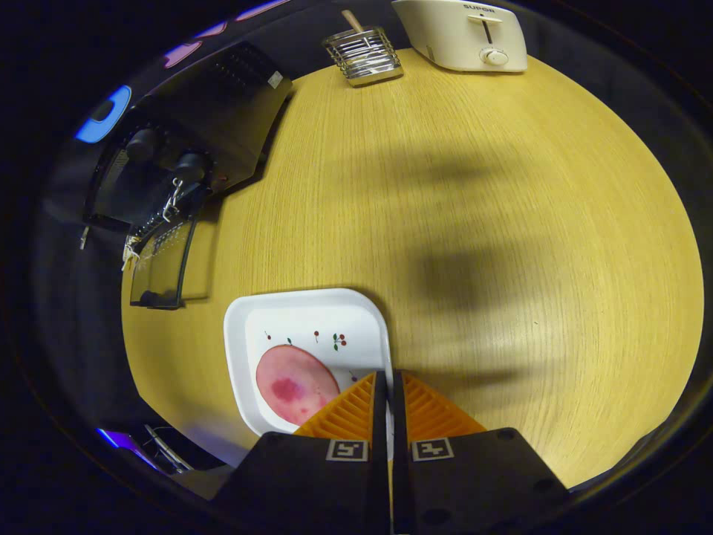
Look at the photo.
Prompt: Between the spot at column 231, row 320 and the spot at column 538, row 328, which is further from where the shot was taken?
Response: spot at column 231, row 320

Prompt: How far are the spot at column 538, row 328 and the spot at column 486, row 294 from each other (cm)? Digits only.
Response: 4.9

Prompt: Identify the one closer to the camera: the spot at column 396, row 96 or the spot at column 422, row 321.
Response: spot at column 422, row 321

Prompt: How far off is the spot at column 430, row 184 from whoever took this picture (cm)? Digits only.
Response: 17.2

